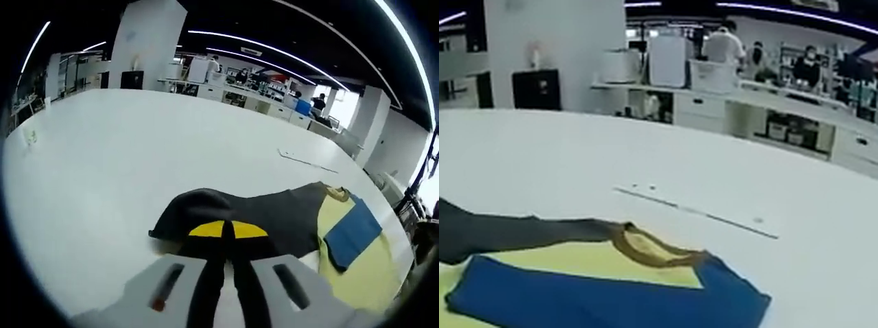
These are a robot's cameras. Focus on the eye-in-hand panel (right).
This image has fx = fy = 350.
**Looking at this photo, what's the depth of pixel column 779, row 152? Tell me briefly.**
Somewhere near 1.03 m.

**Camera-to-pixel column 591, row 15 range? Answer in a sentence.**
Pixel column 591, row 15 sits about 2.98 m away.

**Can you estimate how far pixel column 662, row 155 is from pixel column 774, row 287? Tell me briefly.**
Somewhere around 0.52 m.

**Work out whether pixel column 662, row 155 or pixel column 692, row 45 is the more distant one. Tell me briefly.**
Farther: pixel column 692, row 45

